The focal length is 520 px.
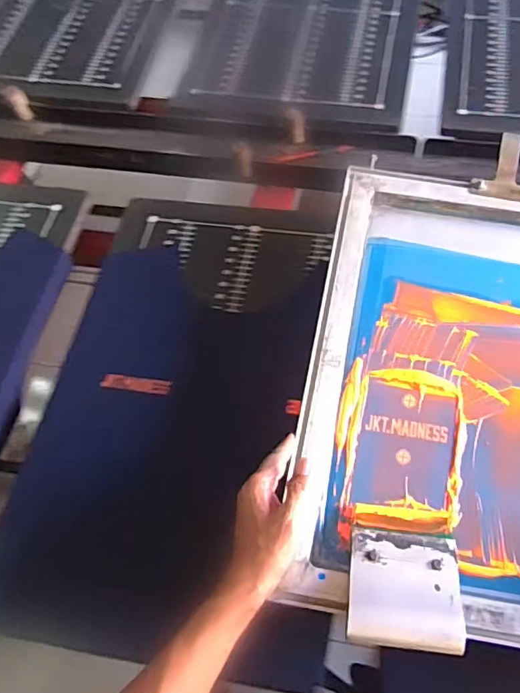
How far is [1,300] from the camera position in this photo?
79.8 cm

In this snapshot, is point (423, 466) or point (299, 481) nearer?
point (299, 481)

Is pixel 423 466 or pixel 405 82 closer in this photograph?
pixel 423 466

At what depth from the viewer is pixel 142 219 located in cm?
81.9

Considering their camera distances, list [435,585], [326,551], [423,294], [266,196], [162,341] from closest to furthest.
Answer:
[435,585] → [326,551] → [423,294] → [162,341] → [266,196]

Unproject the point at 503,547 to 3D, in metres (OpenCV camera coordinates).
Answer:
(0.244, 0.201, 0.495)

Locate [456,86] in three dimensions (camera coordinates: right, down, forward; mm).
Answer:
(327, -431, 834)

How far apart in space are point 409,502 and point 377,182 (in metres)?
0.392

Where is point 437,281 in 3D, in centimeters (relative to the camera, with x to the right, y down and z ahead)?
(21.8, -8.0, 61.7)

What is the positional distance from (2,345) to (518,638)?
0.724m

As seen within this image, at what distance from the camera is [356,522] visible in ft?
1.668

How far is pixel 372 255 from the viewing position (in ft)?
2.097

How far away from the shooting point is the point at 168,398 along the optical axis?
693 mm

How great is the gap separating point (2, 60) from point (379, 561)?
1054 mm

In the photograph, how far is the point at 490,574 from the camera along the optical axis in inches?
19.28

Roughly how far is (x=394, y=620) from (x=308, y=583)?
85 mm

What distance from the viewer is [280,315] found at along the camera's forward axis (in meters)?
0.705

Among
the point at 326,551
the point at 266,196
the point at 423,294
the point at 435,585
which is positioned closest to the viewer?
the point at 435,585

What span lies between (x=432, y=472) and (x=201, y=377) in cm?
31.6

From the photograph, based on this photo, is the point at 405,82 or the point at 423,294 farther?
the point at 405,82

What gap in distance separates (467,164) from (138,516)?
669 millimetres

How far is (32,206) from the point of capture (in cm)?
86.3

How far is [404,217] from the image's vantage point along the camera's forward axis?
670 mm
